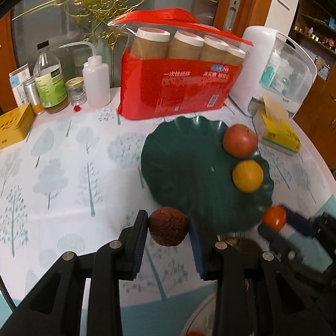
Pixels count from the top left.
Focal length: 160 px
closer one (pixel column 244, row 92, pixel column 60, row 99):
pixel column 60, row 99
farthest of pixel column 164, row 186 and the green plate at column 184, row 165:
the green plate at column 184, row 165
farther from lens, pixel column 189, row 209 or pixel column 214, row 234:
pixel column 189, row 209
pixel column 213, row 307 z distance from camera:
5.6 inches
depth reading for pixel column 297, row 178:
12.2 inches
